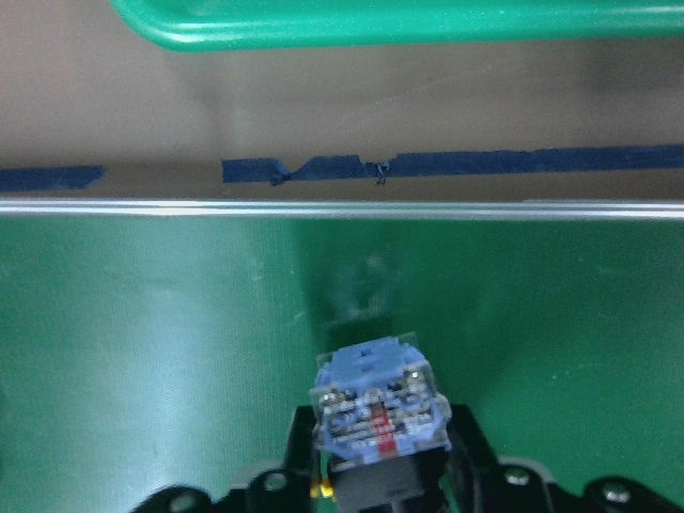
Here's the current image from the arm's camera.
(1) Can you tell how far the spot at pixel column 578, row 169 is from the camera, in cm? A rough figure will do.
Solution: 21cm
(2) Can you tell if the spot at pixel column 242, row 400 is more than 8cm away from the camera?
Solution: yes
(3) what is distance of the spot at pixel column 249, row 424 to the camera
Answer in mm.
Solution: 174mm
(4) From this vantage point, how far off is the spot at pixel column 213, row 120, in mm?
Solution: 209mm
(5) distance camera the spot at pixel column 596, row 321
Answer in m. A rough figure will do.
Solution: 0.16m
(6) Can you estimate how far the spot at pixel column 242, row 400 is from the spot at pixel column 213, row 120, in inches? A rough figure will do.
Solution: 5in
